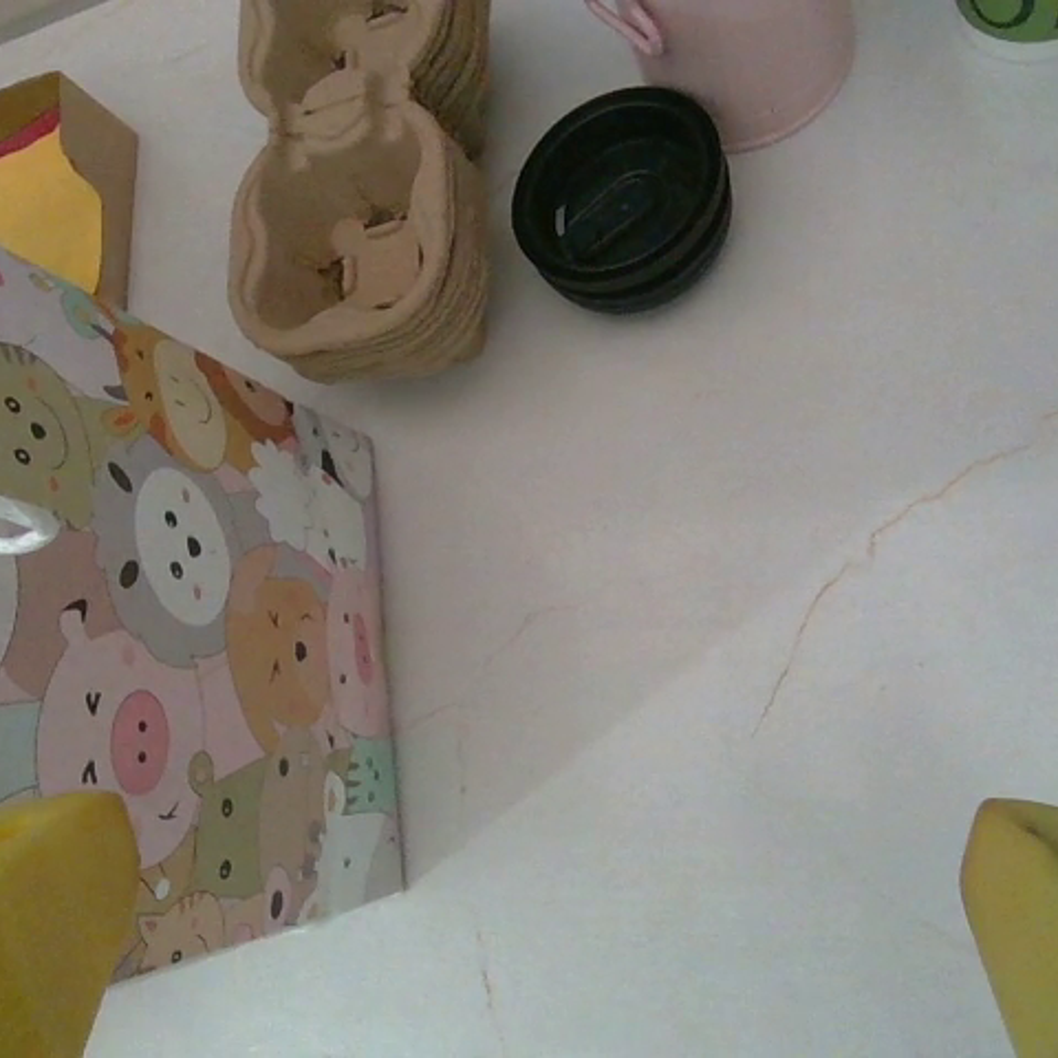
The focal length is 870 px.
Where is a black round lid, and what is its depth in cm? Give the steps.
Position in the image: (622, 188)
Opposite edges: (523, 250), (718, 133)
Apparent span = sqrt((718 - 523)**2 + (250 - 133)**2) = 227 px
Real span ~ 8.9 cm
Depth = focal length * real span / apparent span = 870 * 8.9 / 227 = 34.1 cm
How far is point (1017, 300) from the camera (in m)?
0.325
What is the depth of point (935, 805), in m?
0.297
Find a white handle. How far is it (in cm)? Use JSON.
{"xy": [9, 545], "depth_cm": 19.2}
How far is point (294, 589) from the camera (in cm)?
31.5
